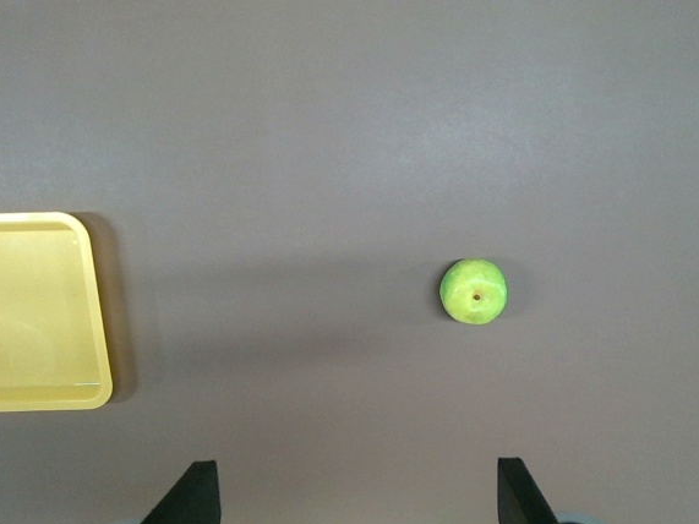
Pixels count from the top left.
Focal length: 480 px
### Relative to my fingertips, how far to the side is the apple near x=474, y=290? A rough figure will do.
Right by 12 cm.

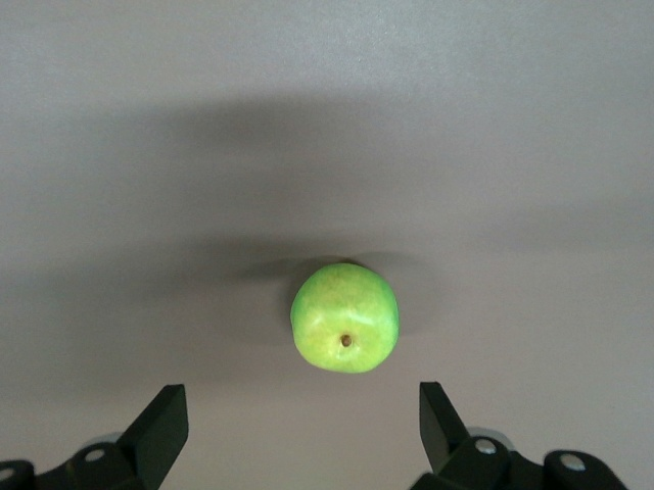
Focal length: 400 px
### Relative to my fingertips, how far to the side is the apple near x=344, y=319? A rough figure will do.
Right by 2 cm.

